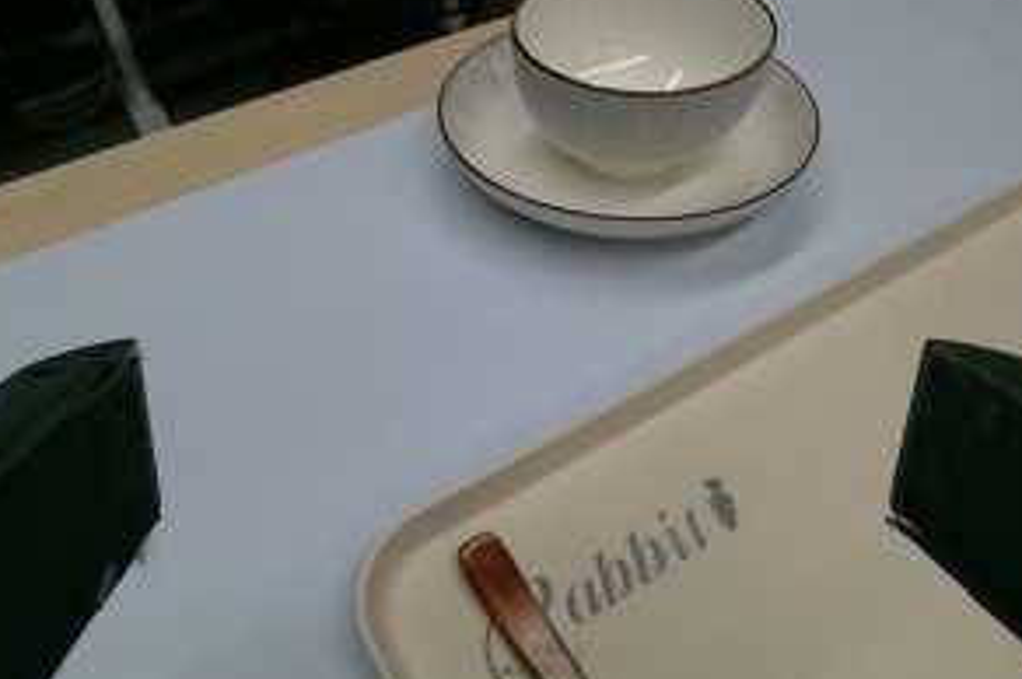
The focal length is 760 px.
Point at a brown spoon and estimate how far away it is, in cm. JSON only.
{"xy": [491, 565], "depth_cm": 24.1}
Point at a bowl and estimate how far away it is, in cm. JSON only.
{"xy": [645, 40], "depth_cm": 37.2}
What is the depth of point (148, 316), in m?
0.327
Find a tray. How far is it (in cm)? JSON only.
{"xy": [799, 663], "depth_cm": 22.3}
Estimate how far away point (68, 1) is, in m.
1.675
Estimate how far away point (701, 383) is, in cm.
28.8
